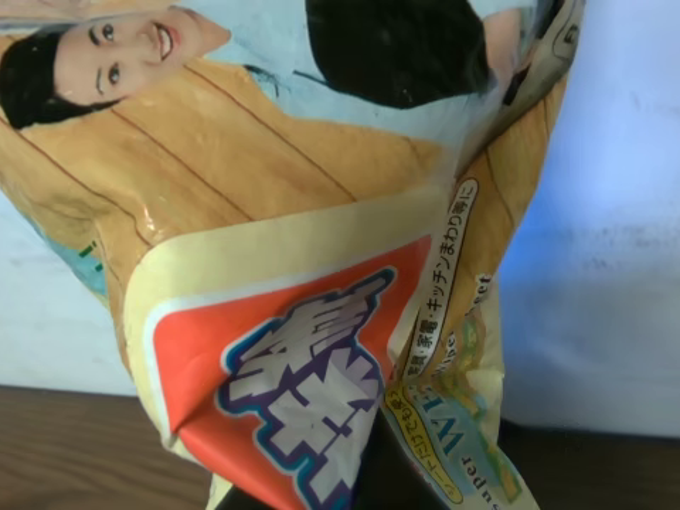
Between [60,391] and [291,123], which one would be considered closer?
[291,123]

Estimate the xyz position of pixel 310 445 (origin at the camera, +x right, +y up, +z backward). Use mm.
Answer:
(-4, -28, -68)

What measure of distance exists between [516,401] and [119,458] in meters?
0.259

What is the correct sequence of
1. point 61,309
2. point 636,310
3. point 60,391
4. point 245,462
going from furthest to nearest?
point 60,391, point 61,309, point 636,310, point 245,462

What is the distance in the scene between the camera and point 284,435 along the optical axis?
68mm

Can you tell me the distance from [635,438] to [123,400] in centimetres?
33.3

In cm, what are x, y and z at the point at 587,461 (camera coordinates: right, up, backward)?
(12.8, -10.8, -24.6)

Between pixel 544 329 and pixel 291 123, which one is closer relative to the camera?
pixel 291 123

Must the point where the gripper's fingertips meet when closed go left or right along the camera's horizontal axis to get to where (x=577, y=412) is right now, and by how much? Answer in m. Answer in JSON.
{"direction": "right", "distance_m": 0.129}

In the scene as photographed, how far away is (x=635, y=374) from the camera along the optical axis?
0.701ft

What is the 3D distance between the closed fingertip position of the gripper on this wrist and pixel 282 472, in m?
0.036

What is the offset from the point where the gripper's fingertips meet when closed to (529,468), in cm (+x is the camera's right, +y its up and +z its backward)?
(10.6, -7.9, -15.5)

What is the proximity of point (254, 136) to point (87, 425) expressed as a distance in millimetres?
350

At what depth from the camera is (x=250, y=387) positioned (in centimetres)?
7.1

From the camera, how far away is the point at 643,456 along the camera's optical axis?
242 mm

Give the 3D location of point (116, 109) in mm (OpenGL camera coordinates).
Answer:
(-32, 21, -65)

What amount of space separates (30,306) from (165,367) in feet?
0.910

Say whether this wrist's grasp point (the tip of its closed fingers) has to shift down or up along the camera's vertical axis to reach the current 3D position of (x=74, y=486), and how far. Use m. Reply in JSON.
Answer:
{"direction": "down", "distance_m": 0.121}

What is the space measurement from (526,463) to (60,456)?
0.309 metres

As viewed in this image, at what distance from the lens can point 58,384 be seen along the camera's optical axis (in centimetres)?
35.5

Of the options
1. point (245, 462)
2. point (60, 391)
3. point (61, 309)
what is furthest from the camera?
point (60, 391)

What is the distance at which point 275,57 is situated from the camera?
0.218 feet

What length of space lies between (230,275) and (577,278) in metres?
0.160

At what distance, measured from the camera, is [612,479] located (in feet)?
0.778

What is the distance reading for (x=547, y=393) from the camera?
0.239m

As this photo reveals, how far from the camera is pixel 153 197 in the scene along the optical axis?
6.5 centimetres

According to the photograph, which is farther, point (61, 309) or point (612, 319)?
point (61, 309)
